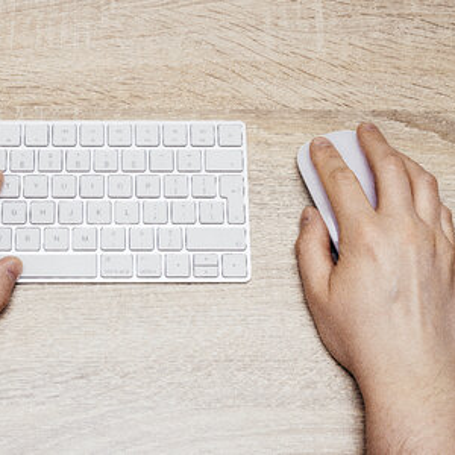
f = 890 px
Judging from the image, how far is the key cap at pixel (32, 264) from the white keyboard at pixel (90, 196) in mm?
61
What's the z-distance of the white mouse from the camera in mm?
613
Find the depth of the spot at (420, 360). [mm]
575
